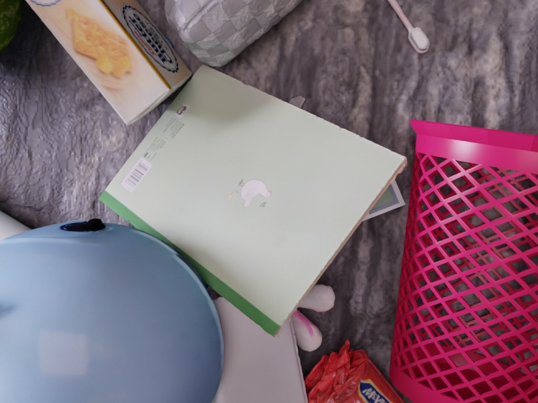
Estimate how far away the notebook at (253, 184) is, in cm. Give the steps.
Edges: (161, 114), (341, 250)
Real span ~ 20.8 cm
Apparent span = sqrt((341 - 161)**2 + (250 - 114)**2) = 226 px
Focal length ~ 600 px
Depth = focal length * real span / apparent span = 600 * 20.8 / 226 = 55.2 cm
